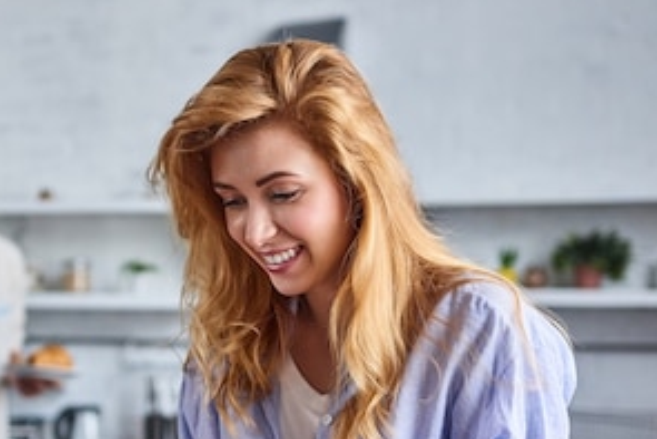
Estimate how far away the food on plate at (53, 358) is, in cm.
402.0
